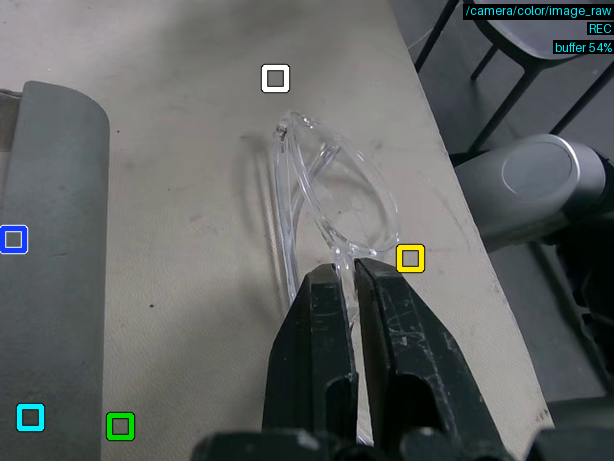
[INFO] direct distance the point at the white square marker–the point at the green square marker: 5 inches
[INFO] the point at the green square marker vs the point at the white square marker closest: the point at the green square marker
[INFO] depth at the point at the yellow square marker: 5 inches
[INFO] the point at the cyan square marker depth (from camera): 3 inches
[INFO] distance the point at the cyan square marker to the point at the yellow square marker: 4 inches
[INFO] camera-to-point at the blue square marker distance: 3 inches
